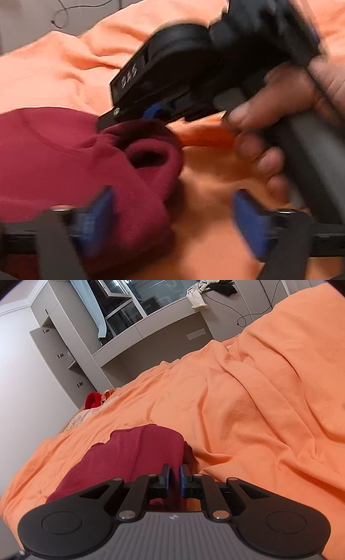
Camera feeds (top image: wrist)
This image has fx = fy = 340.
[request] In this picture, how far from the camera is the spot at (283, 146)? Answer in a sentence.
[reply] The scene depth at the spot at (283, 146) is 190 millimeters.
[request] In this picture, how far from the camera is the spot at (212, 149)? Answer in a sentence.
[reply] The scene depth at the spot at (212, 149) is 299 millimeters.
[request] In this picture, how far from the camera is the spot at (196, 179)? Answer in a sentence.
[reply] The scene depth at the spot at (196, 179) is 254 millimeters.
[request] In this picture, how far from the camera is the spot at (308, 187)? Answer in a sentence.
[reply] The scene depth at the spot at (308, 187) is 172 millimeters.
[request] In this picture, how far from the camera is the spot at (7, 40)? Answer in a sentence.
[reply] The scene depth at the spot at (7, 40) is 1583 millimeters.
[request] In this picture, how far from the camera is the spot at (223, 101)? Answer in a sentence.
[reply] The scene depth at the spot at (223, 101) is 231 millimeters.
